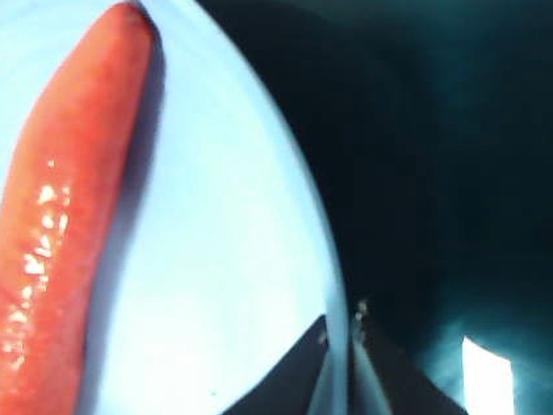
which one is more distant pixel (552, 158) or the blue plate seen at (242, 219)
blue plate seen at (242, 219)

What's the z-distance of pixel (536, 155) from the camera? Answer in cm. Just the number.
13

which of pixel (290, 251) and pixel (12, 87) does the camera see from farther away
pixel (12, 87)

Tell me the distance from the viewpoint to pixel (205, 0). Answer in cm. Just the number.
18

